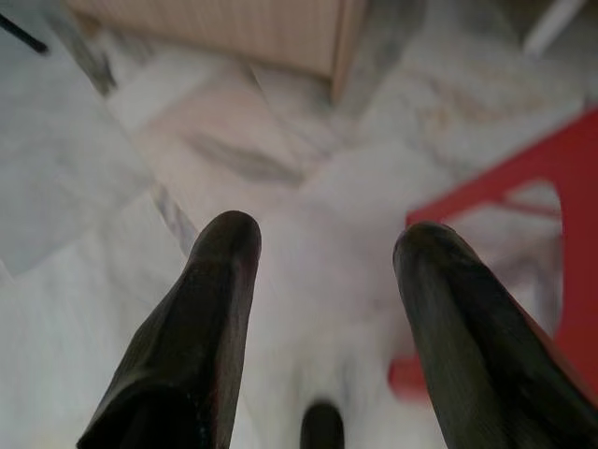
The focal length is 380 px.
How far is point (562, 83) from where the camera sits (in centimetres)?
84.8

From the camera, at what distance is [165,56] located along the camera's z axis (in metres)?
0.85

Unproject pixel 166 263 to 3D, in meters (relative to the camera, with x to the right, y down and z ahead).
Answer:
(-0.245, 0.067, 0.695)

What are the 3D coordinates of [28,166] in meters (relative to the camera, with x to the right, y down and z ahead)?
(-0.577, -0.129, 0.799)

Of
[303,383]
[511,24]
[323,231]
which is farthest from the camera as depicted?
[511,24]

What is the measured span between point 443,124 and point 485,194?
0.40 meters

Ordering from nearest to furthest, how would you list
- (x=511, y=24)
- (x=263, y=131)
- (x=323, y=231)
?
(x=323, y=231), (x=263, y=131), (x=511, y=24)

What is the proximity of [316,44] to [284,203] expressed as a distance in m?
0.28

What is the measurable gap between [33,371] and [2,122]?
0.55 m

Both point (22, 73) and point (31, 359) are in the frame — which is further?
point (22, 73)

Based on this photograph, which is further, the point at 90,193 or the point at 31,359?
the point at 90,193

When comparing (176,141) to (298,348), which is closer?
(298,348)

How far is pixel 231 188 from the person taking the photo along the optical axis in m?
0.74

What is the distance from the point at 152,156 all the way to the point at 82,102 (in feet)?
0.74

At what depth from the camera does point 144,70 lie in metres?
0.84

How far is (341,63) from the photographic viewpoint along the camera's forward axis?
663 mm

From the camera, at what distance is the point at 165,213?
0.73m

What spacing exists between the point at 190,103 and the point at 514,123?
0.71 metres

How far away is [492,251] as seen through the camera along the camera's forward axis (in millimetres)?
709

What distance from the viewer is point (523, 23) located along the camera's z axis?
2.876ft

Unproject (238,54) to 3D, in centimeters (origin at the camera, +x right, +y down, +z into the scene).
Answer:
(-12.3, -34.2, 75.1)

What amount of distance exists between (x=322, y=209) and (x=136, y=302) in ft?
1.24

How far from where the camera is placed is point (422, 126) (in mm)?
800
